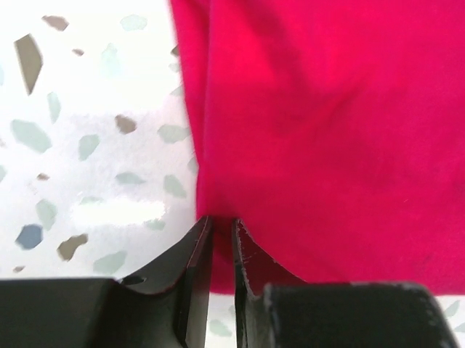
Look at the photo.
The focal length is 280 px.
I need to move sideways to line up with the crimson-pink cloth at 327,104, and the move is 6 cm to the right.
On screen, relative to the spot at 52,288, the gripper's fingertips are higher.
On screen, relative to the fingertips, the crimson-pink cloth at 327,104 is higher.
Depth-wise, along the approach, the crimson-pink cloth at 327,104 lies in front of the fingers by 5 cm.
